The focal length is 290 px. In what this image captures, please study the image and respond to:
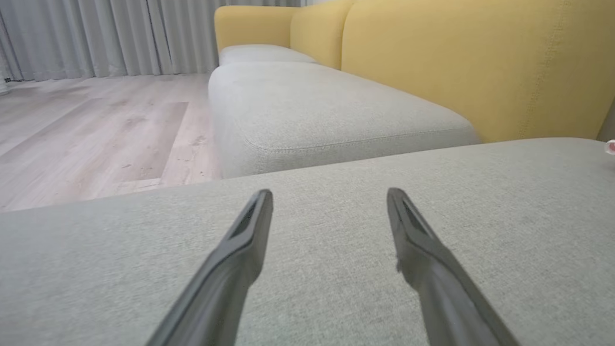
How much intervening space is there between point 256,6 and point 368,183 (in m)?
2.759

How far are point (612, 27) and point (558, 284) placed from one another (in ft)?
2.280

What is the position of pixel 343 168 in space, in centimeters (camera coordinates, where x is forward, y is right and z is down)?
(34.2, 4.3, -0.6)

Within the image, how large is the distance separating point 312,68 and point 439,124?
661 millimetres

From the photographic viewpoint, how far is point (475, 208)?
23.9 cm

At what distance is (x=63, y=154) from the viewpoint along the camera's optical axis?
129.9 centimetres

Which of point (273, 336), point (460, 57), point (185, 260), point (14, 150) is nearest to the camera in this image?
point (273, 336)

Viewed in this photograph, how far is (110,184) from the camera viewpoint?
3.510 ft

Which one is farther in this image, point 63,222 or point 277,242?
point 63,222

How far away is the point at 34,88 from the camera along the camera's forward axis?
8.383 ft

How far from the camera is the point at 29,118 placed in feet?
5.803

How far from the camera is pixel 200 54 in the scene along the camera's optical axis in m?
3.260

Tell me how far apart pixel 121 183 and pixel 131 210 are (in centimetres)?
96.4

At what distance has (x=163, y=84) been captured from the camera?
271.9 centimetres

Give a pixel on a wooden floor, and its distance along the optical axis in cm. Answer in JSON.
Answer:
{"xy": [69, 127], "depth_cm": 162.6}

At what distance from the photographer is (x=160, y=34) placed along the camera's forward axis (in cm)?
307.5

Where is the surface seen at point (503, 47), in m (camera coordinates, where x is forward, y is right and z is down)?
(0.610, 0.442, -0.284)

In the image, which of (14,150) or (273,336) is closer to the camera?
(273,336)
